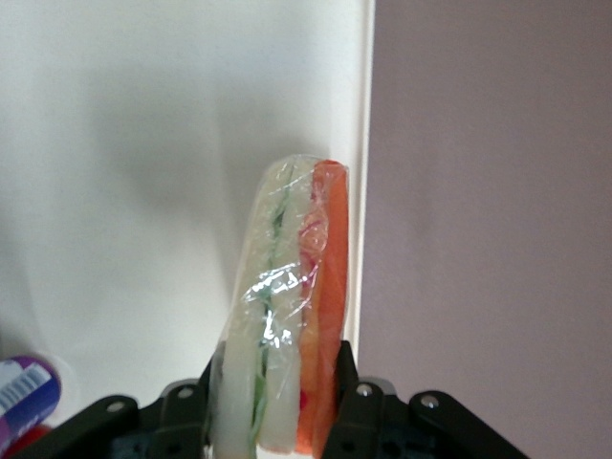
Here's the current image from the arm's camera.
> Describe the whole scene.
A black gripper holds a clear-wrapped item that looks like a sandwich, with pale, green and orange layers, near the edge of a white tray or bin. Part of a purple cylindrical container with a barcode shows at the lower left. A plain mauve-grey surface fills the right side.
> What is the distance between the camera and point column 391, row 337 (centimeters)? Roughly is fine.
26 centimeters
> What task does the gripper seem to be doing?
Picking up or placing a wrapped item
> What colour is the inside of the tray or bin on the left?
The inside of it is white.
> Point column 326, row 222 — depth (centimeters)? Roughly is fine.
19 centimeters
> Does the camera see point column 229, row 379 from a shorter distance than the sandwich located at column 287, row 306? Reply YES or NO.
YES
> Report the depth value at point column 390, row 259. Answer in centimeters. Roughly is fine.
26 centimeters
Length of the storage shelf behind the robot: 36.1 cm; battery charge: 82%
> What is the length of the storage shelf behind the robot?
The storage shelf behind the robot is 36.1 cm long.
